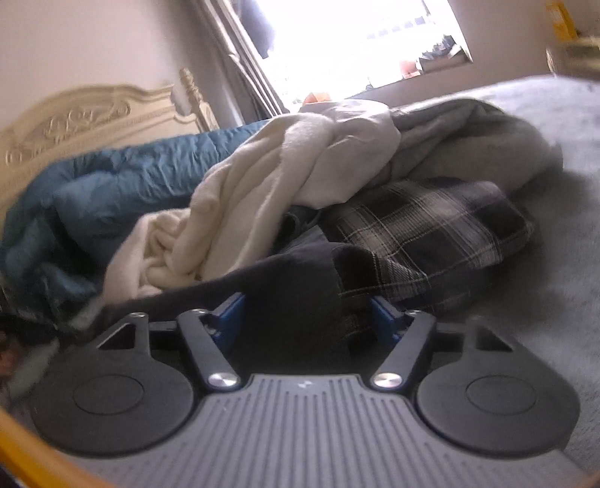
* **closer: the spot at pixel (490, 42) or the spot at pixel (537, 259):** The spot at pixel (537, 259).
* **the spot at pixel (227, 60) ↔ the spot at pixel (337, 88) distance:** 37.8 inches.
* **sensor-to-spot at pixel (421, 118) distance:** 9.4 inches.
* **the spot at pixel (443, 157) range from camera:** 9.0 inches.
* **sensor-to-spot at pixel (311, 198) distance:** 8.5 inches.
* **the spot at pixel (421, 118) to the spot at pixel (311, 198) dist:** 5.5 inches.
